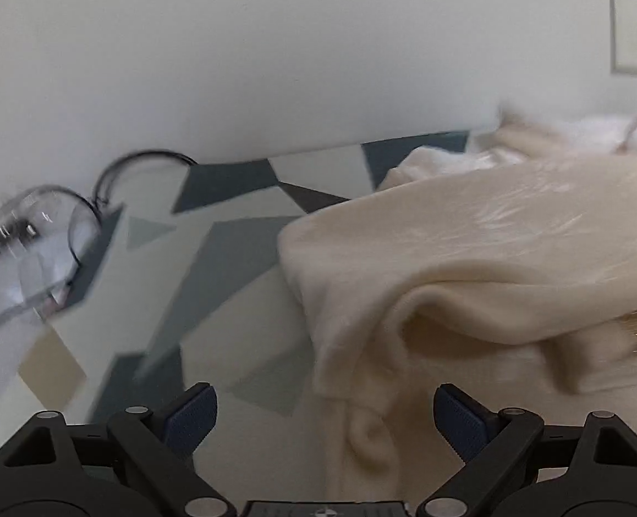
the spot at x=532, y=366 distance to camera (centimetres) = 16
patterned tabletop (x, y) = x=212, y=235
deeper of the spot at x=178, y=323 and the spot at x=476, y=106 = spot at x=476, y=106
